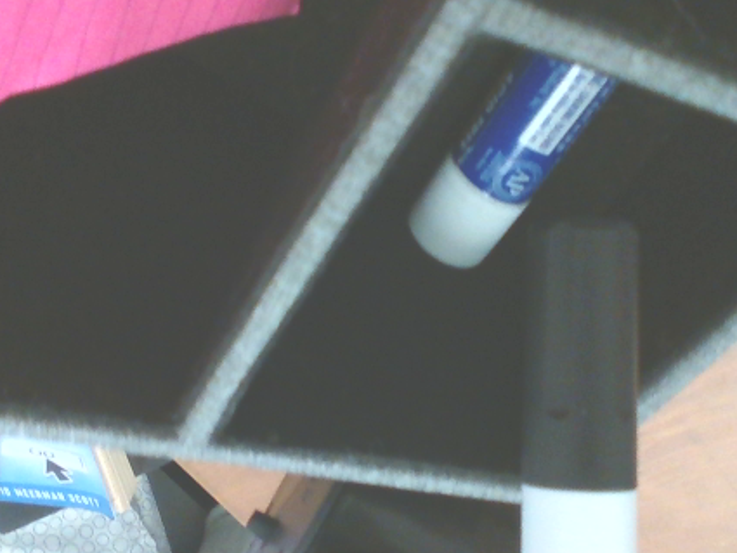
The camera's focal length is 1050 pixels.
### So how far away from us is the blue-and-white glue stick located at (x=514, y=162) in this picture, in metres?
Roughly 0.221 m.

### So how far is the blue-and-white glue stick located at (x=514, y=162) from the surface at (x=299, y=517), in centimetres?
approx 9.0 cm

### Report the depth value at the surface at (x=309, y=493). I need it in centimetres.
23.5 cm from the camera.

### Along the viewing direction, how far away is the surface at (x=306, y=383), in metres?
Estimated at 0.191 m.

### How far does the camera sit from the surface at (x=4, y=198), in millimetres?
About 182 mm from the camera.

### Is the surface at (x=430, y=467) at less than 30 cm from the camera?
yes

